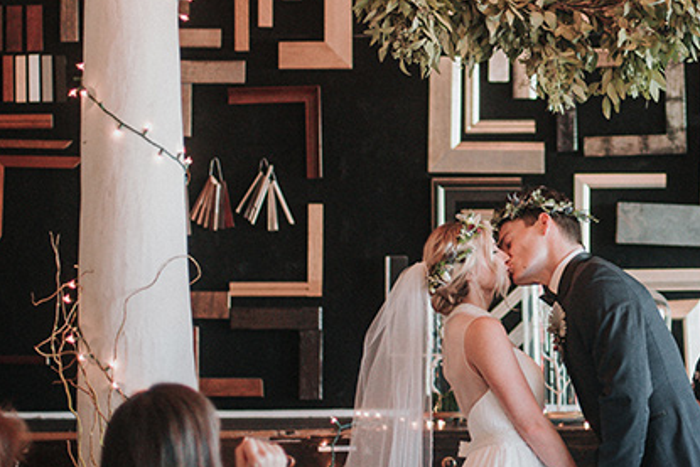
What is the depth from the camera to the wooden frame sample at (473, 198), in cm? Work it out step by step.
Opposite edges: (431, 188), (521, 187)
True span across the line of sight: about 32.4 cm
Apparent span = sqrt((521 - 431)^2 + (188 - 187)^2) = 90 px
Focal length: about 1240 px
Distance from the camera = focal length * true span / apparent span = 1240 * 32.4 / 90 = 446.4 cm
